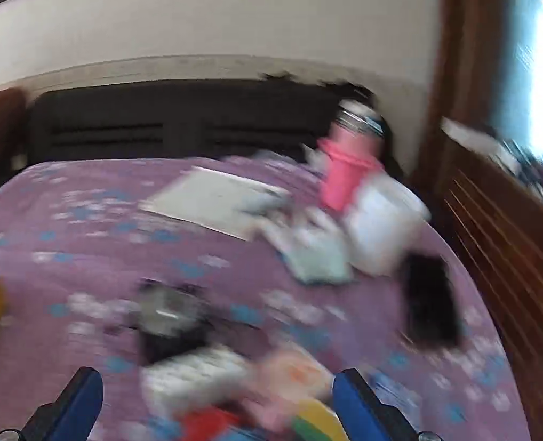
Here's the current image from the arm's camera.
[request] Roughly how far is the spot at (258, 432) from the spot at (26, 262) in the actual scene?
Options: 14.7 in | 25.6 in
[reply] 14.7 in
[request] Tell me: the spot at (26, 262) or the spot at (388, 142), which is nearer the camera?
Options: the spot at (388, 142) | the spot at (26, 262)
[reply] the spot at (26, 262)
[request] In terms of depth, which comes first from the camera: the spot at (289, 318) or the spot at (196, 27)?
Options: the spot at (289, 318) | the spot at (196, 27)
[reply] the spot at (289, 318)
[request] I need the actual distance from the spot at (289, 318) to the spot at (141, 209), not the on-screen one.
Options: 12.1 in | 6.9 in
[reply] 12.1 in
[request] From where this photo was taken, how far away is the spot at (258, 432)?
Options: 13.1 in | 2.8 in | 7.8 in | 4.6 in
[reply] 7.8 in
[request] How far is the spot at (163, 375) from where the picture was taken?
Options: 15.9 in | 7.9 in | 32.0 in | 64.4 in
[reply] 7.9 in
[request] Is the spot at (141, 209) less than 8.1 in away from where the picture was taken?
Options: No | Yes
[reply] No
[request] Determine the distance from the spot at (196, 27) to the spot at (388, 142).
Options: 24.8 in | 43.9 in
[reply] 43.9 in
